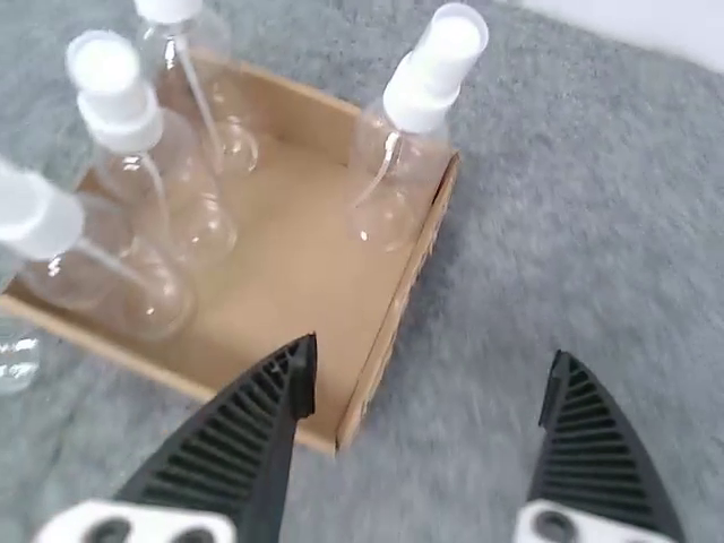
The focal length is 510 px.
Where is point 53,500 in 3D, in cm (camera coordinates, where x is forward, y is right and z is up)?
(24.5, -15.3, -11.0)

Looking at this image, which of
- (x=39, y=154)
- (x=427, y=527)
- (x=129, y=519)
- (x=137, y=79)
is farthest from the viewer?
(x=39, y=154)

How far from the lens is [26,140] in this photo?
314 mm

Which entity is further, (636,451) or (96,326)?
(96,326)

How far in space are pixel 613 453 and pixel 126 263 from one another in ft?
0.636

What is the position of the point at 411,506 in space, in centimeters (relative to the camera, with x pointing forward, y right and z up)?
(25.6, 1.9, -11.7)

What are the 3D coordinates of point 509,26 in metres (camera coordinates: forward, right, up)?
(0.383, 0.102, 0.184)

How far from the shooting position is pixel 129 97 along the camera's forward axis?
0.164 m

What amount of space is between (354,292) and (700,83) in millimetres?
305

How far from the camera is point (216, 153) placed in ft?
0.978

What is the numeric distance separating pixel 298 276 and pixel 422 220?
0.079m

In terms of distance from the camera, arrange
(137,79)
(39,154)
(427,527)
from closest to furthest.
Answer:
(137,79)
(427,527)
(39,154)

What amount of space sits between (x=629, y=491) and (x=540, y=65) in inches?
13.95

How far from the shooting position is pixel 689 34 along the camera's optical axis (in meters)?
0.360

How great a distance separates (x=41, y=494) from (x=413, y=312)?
0.207 m

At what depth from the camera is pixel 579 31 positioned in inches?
15.05

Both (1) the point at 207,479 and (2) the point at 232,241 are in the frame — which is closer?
(1) the point at 207,479

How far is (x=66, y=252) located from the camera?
17.5cm

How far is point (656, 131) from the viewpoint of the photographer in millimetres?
358

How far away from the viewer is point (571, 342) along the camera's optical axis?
296 millimetres

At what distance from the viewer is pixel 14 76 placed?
0.332 metres

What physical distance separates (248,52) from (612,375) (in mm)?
313

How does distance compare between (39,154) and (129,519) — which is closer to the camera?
(129,519)
